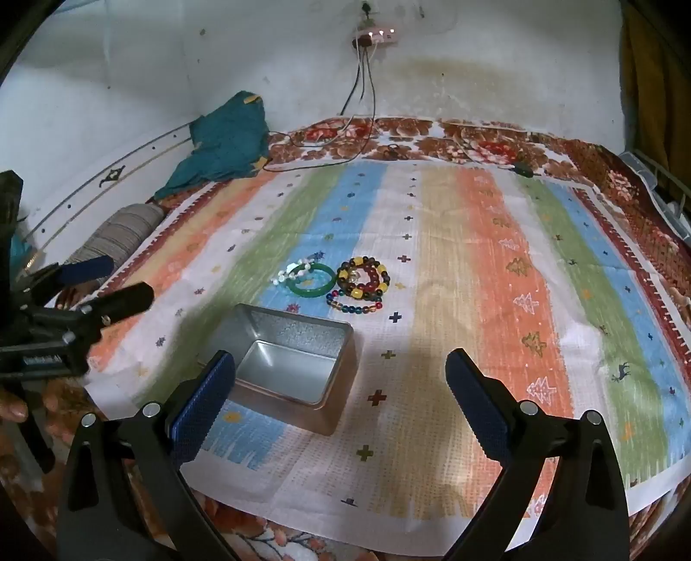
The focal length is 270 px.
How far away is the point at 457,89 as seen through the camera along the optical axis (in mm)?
763

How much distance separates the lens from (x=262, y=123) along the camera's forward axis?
1.03 metres

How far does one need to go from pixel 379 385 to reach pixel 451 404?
0.262 feet

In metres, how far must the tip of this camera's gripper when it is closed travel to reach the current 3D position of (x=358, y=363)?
0.17

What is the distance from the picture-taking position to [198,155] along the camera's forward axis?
0.86m

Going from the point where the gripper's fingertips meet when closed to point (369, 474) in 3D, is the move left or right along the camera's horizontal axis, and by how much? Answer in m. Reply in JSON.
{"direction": "right", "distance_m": 0.021}

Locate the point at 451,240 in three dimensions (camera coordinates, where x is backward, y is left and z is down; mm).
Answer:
(-430, -184, -73)

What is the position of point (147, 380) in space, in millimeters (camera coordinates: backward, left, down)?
(-280, 279, 139)

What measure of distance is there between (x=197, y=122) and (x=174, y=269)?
1057 mm

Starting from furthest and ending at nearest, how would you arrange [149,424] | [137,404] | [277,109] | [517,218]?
[277,109] > [517,218] > [137,404] > [149,424]

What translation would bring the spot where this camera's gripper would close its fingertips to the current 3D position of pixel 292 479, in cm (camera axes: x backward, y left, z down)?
(-4.4, 4.5, 12.8)

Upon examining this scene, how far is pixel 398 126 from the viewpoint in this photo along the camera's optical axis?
89.5 centimetres

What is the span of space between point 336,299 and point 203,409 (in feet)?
0.99

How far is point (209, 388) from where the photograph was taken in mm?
81

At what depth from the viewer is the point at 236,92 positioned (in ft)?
3.20

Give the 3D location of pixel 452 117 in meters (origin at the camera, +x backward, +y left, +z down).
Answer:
(-0.851, -0.432, -0.658)

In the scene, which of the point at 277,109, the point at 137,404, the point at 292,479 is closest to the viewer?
the point at 292,479

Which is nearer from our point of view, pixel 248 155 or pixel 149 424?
pixel 149 424

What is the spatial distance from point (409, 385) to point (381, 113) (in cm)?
104.9

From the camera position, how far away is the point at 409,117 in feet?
2.93

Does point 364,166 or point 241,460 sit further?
point 364,166

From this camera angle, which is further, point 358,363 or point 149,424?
point 358,363

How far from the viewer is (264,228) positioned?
0.54 metres

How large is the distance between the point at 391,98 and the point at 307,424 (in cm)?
111.0

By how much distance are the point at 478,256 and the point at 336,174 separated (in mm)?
487

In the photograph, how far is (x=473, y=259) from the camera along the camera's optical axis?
390 mm

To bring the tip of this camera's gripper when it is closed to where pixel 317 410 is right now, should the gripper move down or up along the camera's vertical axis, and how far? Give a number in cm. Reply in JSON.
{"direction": "down", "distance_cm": 6.4}
